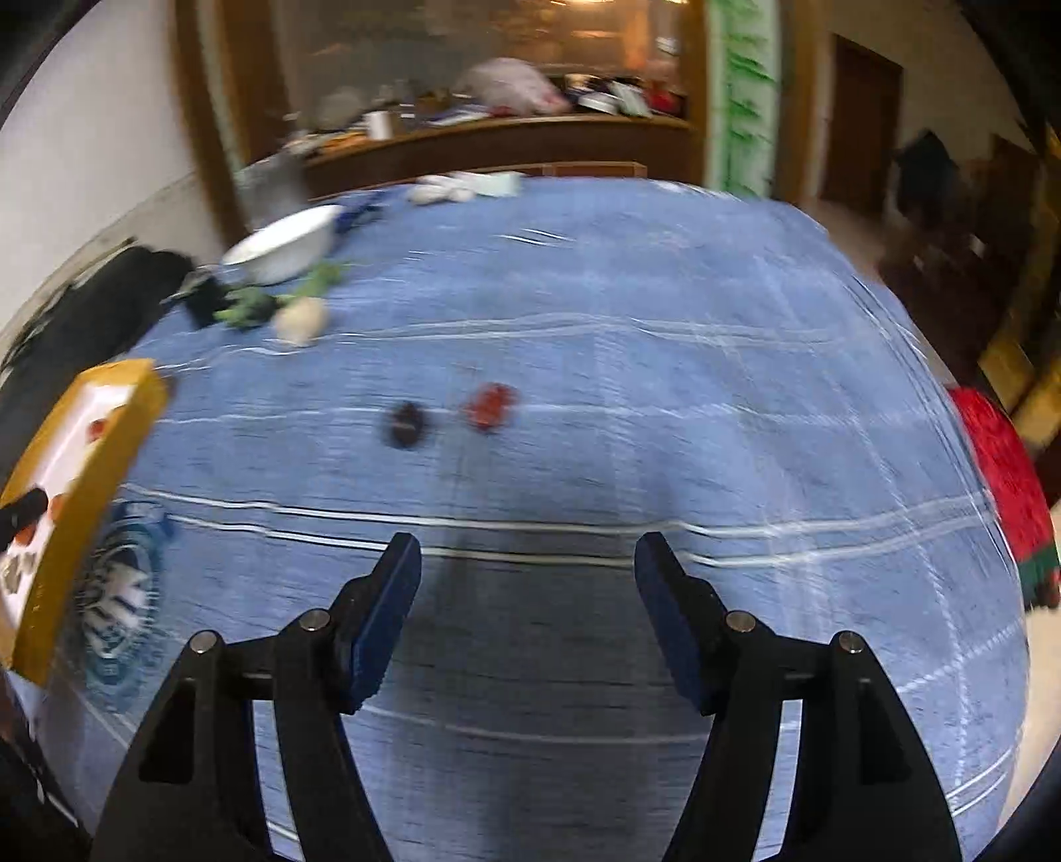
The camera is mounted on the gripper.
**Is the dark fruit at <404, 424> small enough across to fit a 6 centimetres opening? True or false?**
true

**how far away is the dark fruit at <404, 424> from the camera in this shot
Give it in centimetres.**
18.5 centimetres

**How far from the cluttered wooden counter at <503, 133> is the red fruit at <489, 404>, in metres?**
0.722 metres

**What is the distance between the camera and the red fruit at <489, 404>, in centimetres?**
19.1 centimetres

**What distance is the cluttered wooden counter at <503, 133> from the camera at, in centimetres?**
63.0 centimetres

